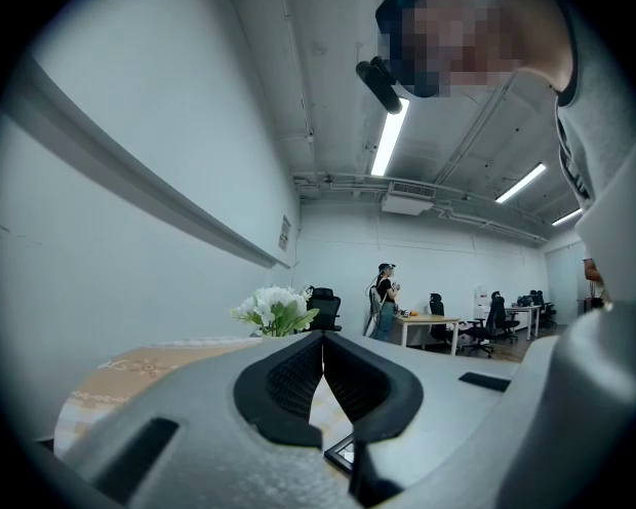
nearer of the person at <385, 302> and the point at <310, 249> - the person at <385, 302>
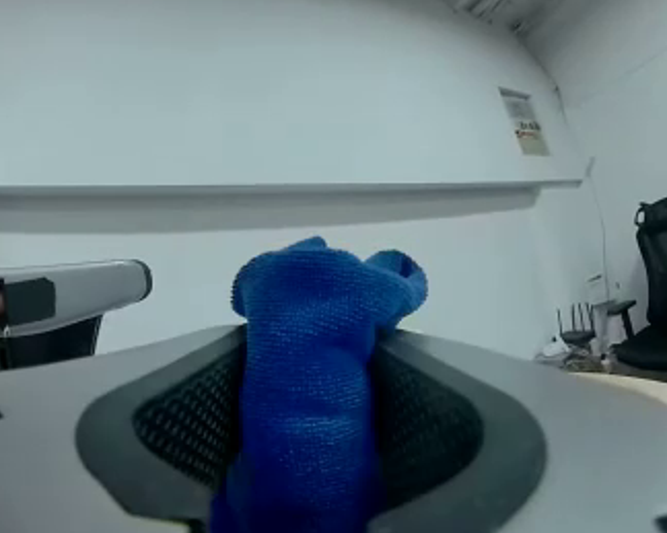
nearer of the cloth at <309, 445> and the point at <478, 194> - the cloth at <309, 445>
